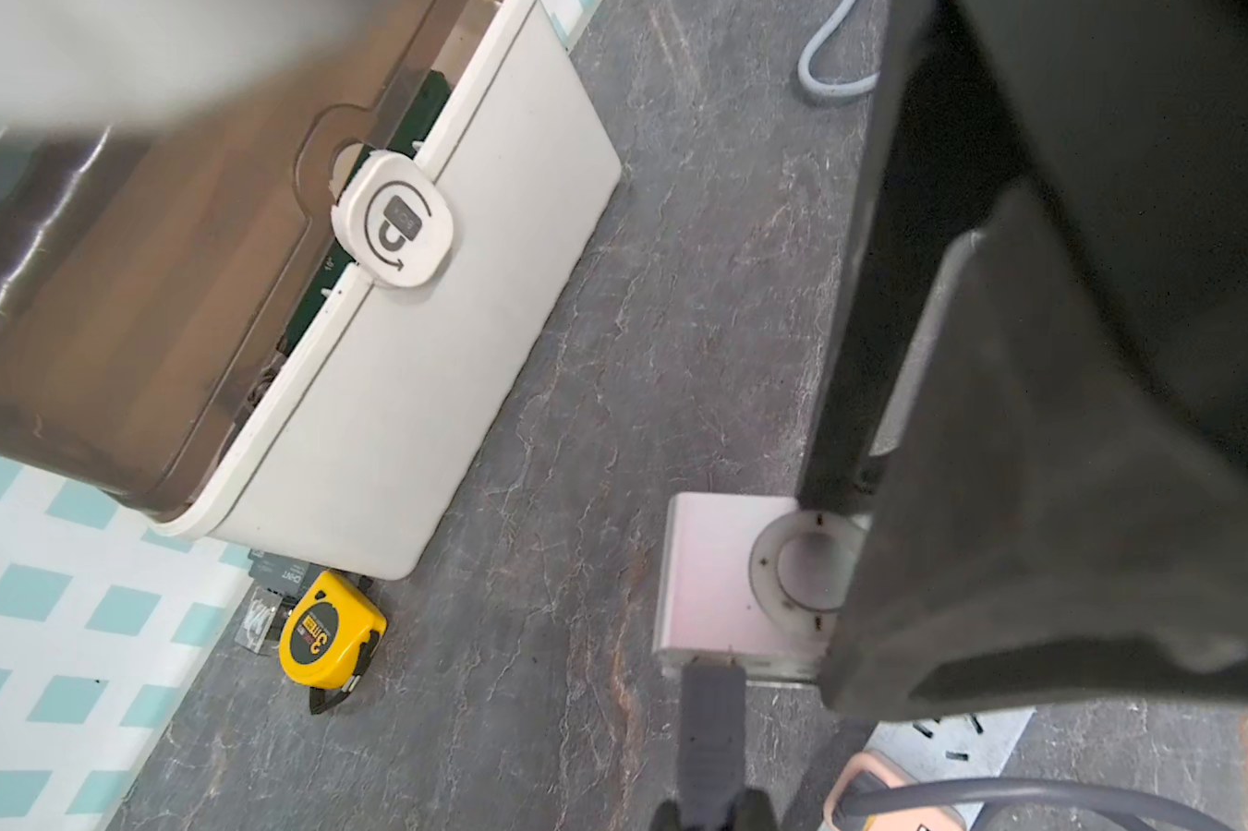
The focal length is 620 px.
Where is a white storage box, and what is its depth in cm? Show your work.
Position in the image: (337, 476)
Edge pixels: (281, 552), (580, 85)
Size in the image = sqrt((580 - 281)^2 + (552 - 85)^2) = 555 px
Actual size ≈ 30.2 cm
Depth = focal length * actual size / size in the image = 620 * 30.2 / 555 = 33.7 cm
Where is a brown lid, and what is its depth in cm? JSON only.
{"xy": [60, 304], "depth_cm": 22.2}
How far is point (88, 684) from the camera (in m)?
0.415
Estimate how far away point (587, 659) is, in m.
0.330
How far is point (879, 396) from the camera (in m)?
0.093
